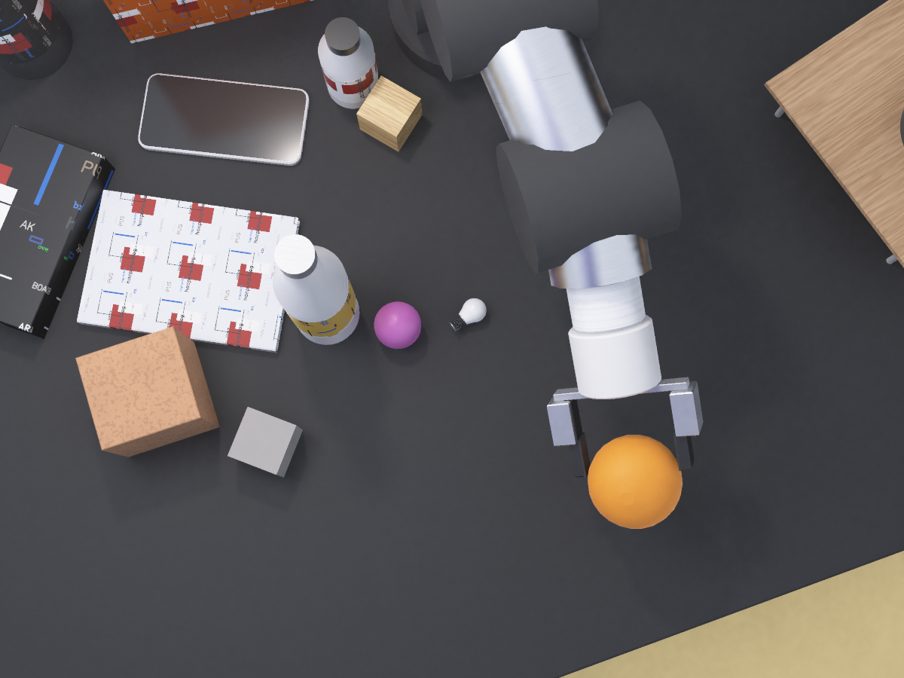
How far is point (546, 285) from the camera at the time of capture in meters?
1.12

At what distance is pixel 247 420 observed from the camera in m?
1.05

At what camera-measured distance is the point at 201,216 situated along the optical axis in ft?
3.66

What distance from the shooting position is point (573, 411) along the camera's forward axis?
98.7 cm

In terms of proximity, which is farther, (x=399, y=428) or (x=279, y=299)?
(x=399, y=428)

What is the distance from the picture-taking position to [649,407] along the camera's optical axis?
109.9 cm

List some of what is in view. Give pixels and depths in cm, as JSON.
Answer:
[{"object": "phone", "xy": [224, 119], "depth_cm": 113.6}, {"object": "book", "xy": [185, 270], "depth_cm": 110.8}]

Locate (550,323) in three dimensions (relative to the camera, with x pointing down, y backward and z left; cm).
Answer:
(-1.4, -111.2, -9.1)

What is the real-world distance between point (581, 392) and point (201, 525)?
1.212 ft

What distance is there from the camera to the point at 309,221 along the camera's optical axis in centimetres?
112.8

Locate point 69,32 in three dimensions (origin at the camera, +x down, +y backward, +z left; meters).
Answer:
(-0.292, -1.150, 0.365)

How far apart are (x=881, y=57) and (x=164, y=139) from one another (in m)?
0.66

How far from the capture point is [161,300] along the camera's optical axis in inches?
43.43

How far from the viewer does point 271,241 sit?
1112mm

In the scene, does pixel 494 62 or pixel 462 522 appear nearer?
pixel 494 62

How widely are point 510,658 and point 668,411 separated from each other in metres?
0.26

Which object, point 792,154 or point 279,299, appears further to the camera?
point 792,154

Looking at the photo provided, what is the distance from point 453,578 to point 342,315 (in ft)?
0.85
